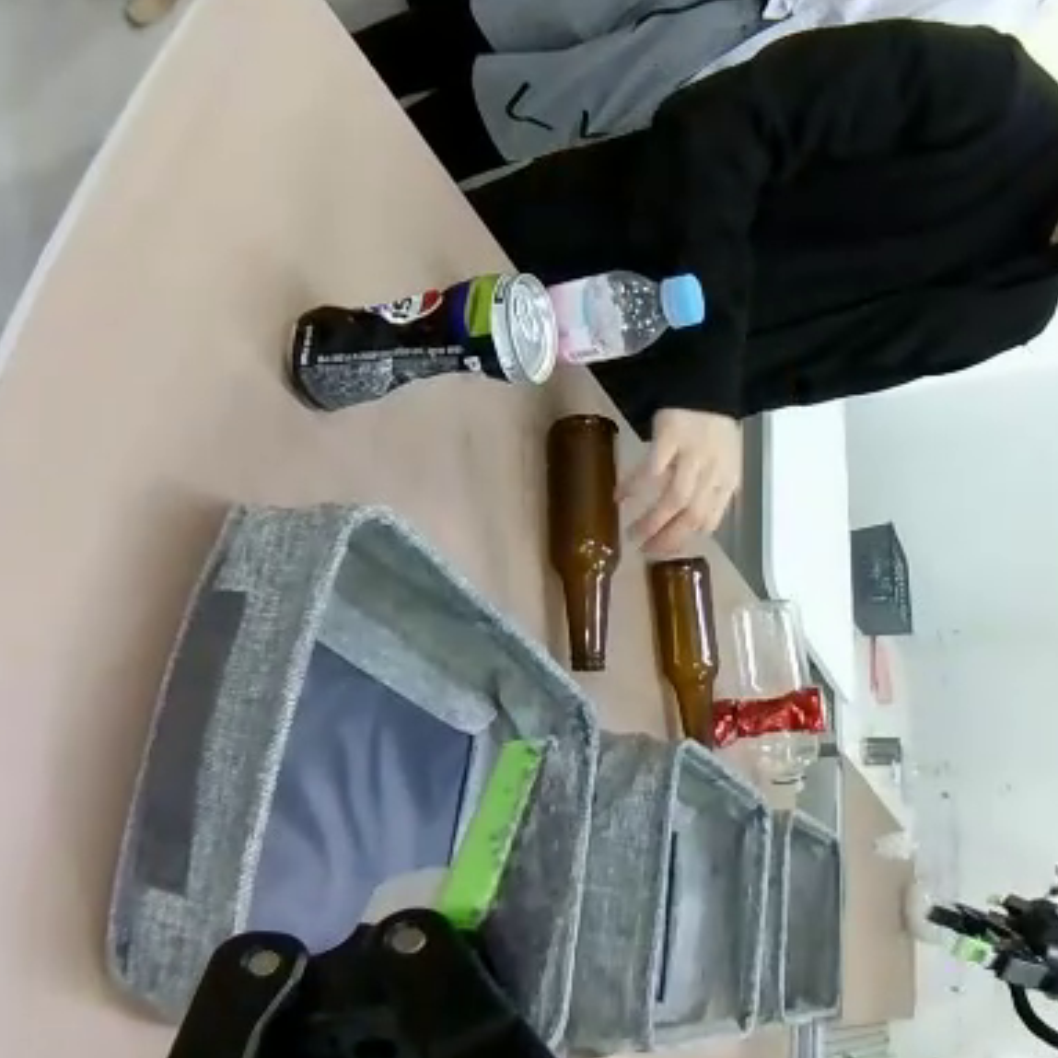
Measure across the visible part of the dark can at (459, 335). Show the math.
Physical size ≈ 13.7 cm
Opposite edges: (291, 358), (554, 323)
Size in pixels = √((554 − 291)² + (358 − 323)²) = 265 px
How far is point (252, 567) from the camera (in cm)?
40.7
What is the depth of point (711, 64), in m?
1.271
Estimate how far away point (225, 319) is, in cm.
45.7
